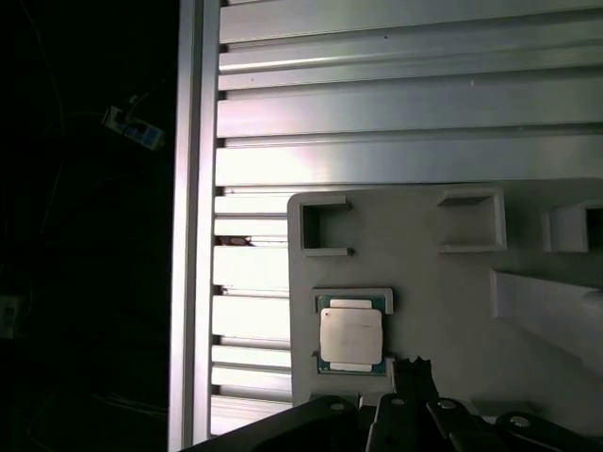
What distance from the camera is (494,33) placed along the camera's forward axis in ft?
0.854

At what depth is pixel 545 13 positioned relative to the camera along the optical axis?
253 mm

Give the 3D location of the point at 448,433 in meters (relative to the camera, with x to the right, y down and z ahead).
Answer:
(0.036, 0.048, 0.089)

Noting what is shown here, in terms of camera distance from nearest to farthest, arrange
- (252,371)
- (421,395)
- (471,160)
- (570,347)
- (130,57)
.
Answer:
(421,395) < (570,347) < (471,160) < (252,371) < (130,57)

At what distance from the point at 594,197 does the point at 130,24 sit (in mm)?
1388

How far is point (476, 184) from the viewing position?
0.843 ft

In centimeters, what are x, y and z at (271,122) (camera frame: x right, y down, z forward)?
(-2.2, -8.6, 29.1)

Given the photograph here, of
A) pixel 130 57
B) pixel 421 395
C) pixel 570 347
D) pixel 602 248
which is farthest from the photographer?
pixel 130 57

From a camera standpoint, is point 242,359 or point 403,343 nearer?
point 403,343

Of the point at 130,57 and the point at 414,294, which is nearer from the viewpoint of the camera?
the point at 414,294

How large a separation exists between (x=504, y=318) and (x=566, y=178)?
10.1 centimetres

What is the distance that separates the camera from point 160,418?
1.133 m

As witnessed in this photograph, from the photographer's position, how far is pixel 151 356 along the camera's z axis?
3.774 feet

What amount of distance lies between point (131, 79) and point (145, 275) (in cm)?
63.0

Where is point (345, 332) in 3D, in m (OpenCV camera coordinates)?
(0.031, 0.067, 0.251)

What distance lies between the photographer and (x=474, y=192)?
8.68 inches

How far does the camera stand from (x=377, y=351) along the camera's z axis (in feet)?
0.808

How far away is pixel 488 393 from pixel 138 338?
113.4 centimetres

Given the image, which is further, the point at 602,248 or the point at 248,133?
the point at 248,133

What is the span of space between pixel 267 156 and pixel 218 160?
4.1cm

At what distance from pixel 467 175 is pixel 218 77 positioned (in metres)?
0.207

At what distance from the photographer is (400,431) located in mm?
90

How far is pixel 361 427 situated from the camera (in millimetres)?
104
